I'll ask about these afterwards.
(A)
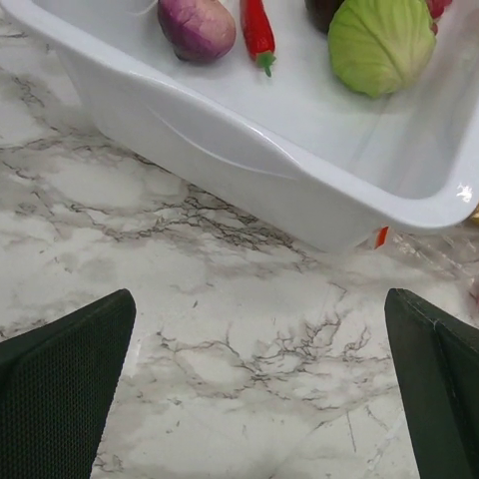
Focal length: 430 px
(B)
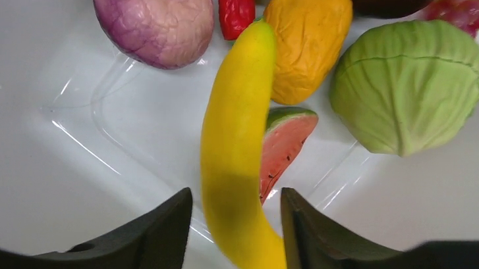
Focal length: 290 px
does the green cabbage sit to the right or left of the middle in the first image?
right

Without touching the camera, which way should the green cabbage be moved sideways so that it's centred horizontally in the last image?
left

